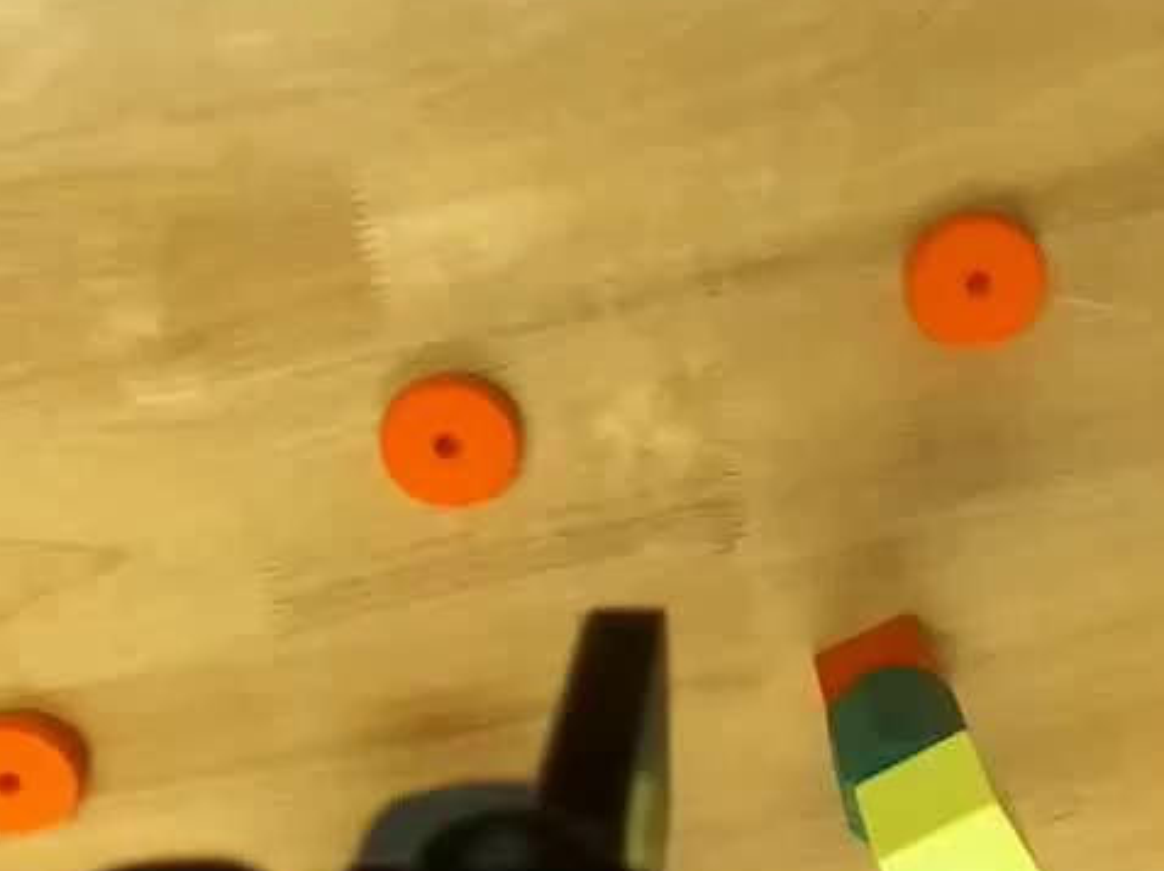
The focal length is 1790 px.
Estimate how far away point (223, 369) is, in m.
0.47
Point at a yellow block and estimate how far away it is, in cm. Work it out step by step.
Location: (948, 845)
Endpoints: (881, 865), (998, 805)
Size in pixels = √((998 - 881)² + (865 - 805)²) = 131 px
True size ≈ 3.3 cm
Depth = focal length · true size / size in pixels = 1790 · 3.3 / 131 = 45.1 cm
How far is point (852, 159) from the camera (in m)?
0.47
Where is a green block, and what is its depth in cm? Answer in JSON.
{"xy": [891, 718], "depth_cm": 48.2}
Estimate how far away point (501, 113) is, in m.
0.45
